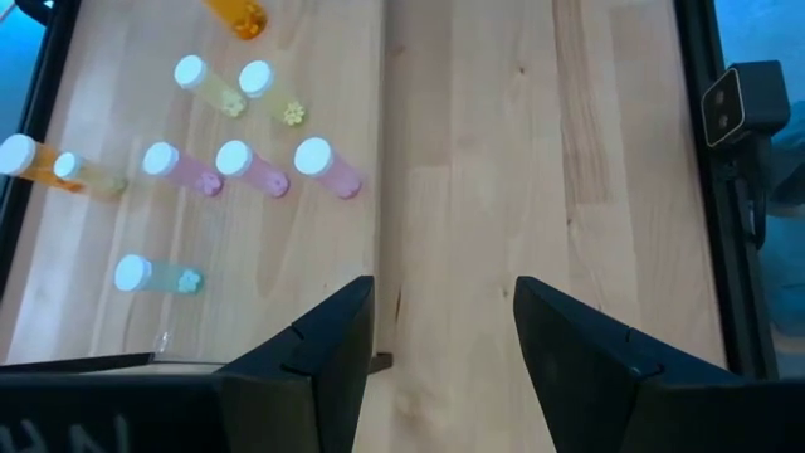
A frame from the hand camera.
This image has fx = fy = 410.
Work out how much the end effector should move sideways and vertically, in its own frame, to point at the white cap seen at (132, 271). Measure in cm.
left by 20.7 cm and down by 7.1 cm
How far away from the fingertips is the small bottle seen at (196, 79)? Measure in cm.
31.1 cm
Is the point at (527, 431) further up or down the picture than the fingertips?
down
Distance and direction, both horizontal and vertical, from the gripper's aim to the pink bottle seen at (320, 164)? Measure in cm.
left by 6.8 cm and up by 0.4 cm
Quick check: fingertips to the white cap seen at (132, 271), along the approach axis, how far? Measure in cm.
16.6 cm
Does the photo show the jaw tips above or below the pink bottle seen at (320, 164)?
below
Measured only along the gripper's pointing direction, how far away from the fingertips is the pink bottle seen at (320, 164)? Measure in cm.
17.3 cm
